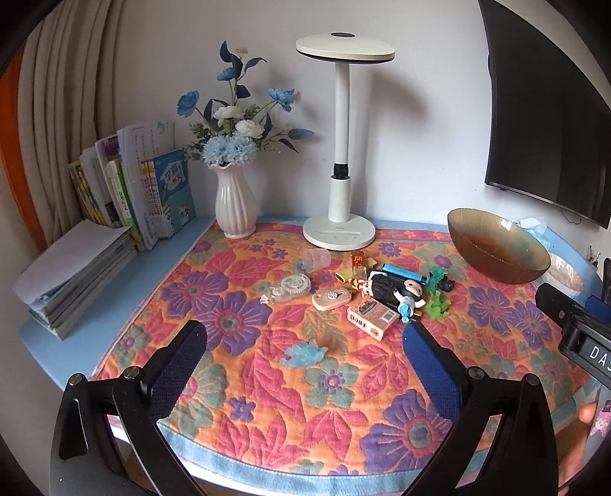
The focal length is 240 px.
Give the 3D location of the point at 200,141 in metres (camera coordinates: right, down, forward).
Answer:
(-0.217, -0.240, 0.420)

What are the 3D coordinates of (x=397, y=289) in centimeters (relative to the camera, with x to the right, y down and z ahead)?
(12.7, 4.7, 29.5)

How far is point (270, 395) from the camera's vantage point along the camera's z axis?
208mm

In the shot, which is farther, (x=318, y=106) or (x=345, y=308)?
(x=318, y=106)

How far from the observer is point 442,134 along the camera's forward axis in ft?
1.48

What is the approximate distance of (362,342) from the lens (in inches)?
10.45

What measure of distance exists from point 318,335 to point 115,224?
541mm

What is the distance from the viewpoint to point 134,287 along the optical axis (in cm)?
36.4

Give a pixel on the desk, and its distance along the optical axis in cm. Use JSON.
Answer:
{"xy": [172, 252], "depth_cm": 47.1}

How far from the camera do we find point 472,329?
0.26 meters

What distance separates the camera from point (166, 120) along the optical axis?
19.38 inches

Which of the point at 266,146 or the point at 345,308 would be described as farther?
the point at 266,146

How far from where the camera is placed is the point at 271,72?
42.3 cm

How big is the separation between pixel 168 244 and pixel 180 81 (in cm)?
44.2

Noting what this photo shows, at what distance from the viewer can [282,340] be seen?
27.3 centimetres

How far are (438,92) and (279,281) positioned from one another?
0.56 m

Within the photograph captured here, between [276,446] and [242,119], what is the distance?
52.5cm

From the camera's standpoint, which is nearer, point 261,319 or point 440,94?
point 261,319
